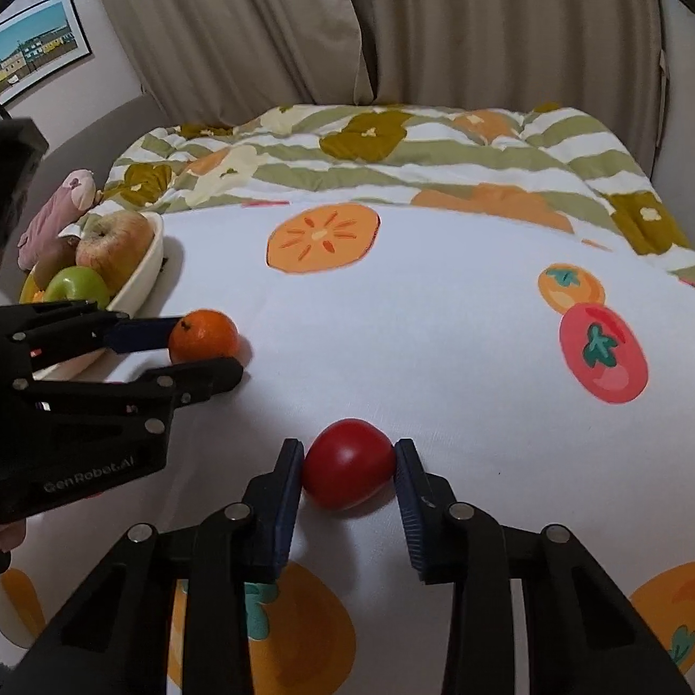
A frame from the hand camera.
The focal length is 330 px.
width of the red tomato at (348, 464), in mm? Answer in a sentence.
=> To grasp the red tomato at (348, 464), the gripper must open about 35 millimetres.
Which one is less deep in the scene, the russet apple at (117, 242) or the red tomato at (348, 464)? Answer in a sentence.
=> From the camera's viewpoint, the closer of the russet apple at (117, 242) and the red tomato at (348, 464) is the red tomato.
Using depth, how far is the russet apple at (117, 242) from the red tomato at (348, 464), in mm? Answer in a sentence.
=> The real-world distance between the russet apple at (117, 242) and the red tomato at (348, 464) is approximately 226 millimetres.
